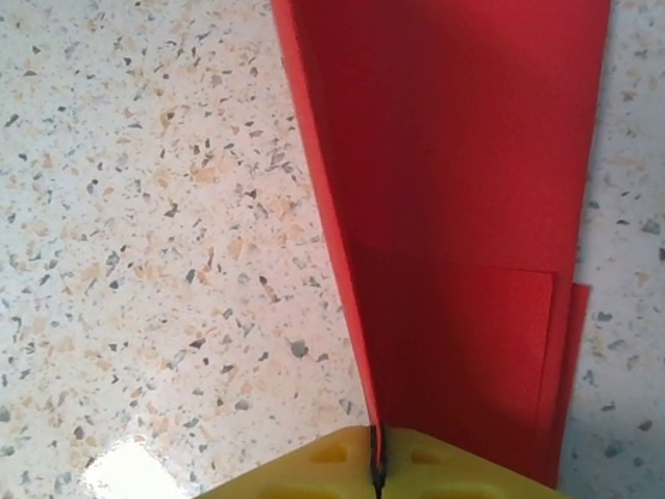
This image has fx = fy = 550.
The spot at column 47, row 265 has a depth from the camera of 13.7 cm.
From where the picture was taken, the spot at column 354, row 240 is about 11.7 cm away.
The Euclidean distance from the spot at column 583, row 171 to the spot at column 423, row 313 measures 4.3 cm.
